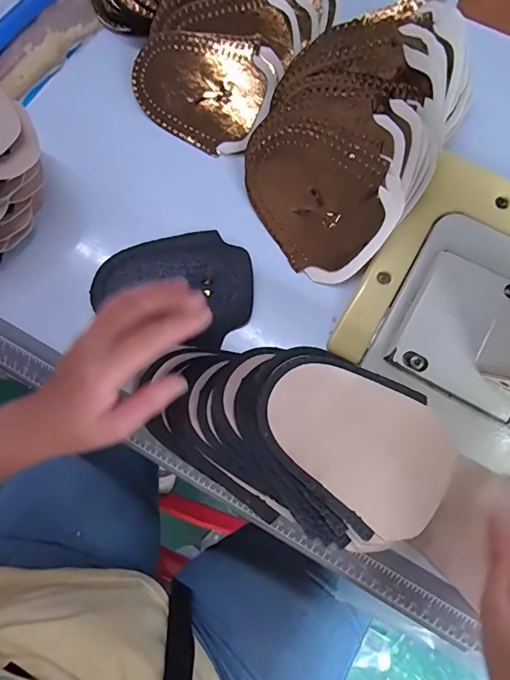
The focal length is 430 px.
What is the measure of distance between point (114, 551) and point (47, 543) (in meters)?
0.068

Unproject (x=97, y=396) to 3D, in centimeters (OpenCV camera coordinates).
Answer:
(-9.8, 3.5, 26.4)

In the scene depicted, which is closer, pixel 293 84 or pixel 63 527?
pixel 293 84

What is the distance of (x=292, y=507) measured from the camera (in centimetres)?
28.0

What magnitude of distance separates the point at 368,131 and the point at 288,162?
0.216 ft

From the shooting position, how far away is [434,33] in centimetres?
33.1

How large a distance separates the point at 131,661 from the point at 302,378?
0.832ft

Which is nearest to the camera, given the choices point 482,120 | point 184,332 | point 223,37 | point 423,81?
point 184,332

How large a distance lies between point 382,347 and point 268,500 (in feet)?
0.475

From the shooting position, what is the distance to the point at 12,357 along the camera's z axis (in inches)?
13.85

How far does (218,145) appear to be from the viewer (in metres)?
0.387

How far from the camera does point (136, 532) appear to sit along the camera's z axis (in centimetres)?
47.9

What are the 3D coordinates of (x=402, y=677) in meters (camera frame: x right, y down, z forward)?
(0.319, 0.730, 0.920)

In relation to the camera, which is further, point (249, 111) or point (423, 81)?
point (249, 111)

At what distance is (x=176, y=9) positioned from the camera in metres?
0.381

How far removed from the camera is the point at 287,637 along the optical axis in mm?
409

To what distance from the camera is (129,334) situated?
0.269 m

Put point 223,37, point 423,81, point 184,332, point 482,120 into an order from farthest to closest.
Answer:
point 482,120 > point 223,37 > point 423,81 > point 184,332

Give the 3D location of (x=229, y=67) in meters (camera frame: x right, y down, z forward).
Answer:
(-0.023, -0.246, 0.384)

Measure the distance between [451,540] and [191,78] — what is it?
1.439 feet

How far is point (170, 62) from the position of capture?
0.387m

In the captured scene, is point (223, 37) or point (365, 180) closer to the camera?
point (365, 180)

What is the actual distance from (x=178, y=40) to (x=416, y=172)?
246 millimetres
